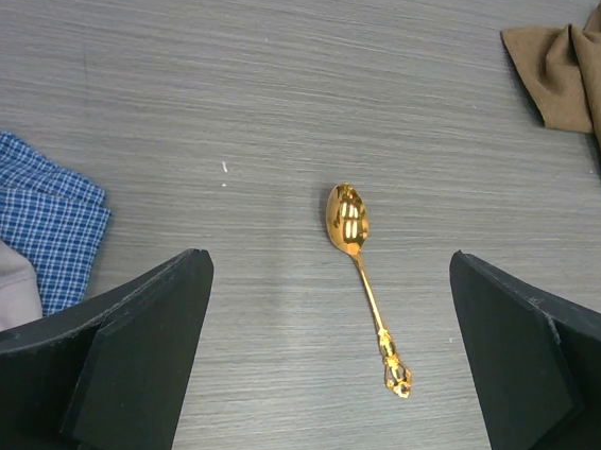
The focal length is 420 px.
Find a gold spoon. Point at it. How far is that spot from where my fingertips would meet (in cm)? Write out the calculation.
Where the fingertips would meet: pixel (330, 260), depth ~ 14.9 cm
Gold spoon: pixel (346, 214), depth ~ 38.1 cm
Forward = object depth - fingertip depth = 38.1 - 14.9 = 23.2 cm
Right of the fingertips ~ 1.0 cm
Down from the fingertips ~ -1.3 cm
Straight-line distance = sqrt(forward**2 + right**2 + down**2) = sqrt(23.2**2 + 1.0**2 + (-1.3)**2) = 23.3 cm
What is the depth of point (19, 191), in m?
0.310
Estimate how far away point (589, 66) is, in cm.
50.1
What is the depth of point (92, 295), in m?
0.333
